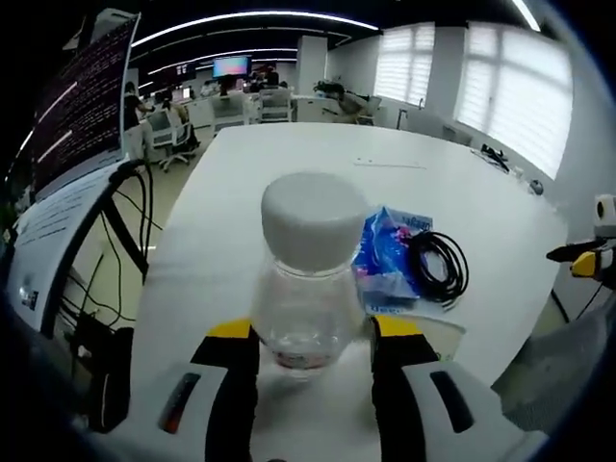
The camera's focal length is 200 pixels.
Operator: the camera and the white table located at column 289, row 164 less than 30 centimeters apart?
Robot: no
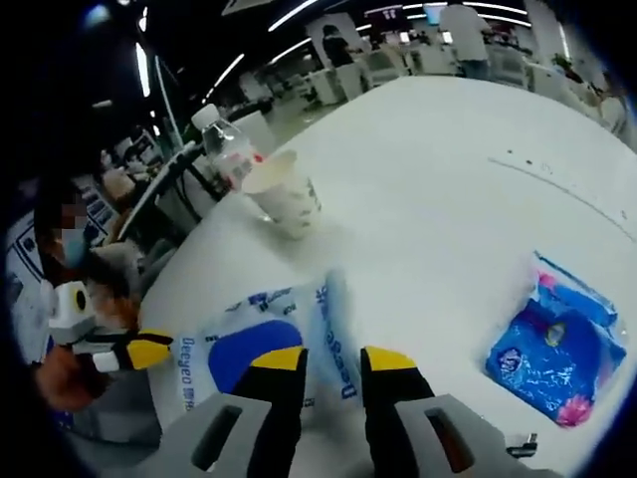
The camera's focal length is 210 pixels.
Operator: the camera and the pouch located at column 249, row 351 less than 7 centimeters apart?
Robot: no
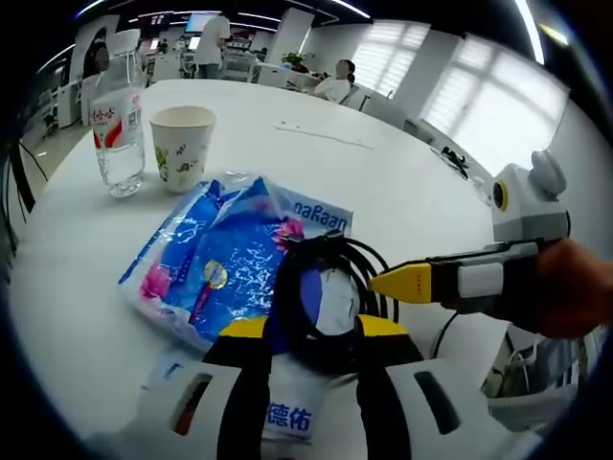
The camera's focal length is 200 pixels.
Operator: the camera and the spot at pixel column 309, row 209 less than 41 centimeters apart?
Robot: yes
